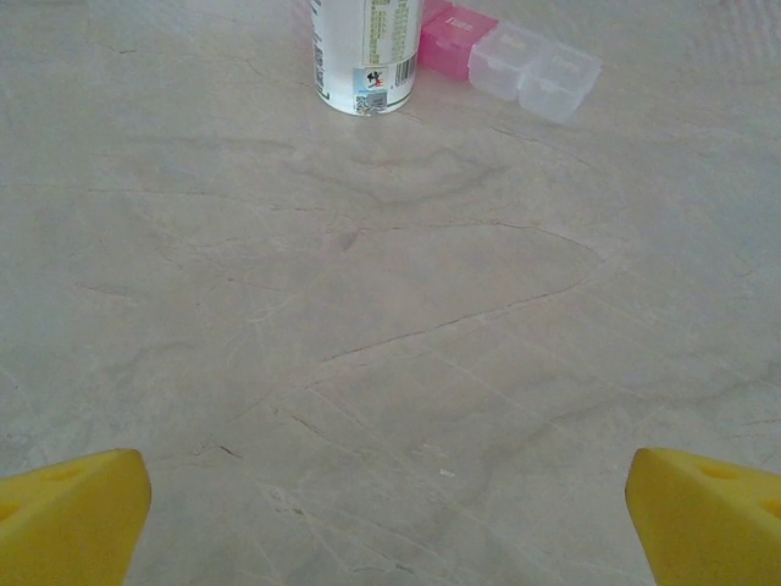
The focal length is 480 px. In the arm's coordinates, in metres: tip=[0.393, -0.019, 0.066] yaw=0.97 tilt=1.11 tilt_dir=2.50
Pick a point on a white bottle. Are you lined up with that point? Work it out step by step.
White bottle: at (367, 39)
Spot straight below the gripper: (372, 529)
Error right in the image ≈ -0.007 m
Error up in the image ≈ 0.180 m
Image right, in the arm's axes = (cos(yaw), sin(yaw)) = (cos(0.97), sin(0.97)) = (0.565, 0.825)
Image up, in the arm's axes = (-sin(yaw), cos(yaw)) = (-0.825, 0.565)
Move = error right · image right + error up · image up = -0.007 · (0.565, 0.825) + 0.180 · (-0.825, 0.565) = (-0.152, 0.096) m
Target = tip + move = (0.393, -0.019) + (-0.152, 0.096) = (0.241, 0.077) m
Distance to move = √((-0.152)² + 0.096²) = 0.180 m
Lined up (within 0.02 m)? 0.180 ≥ 0.02, so no
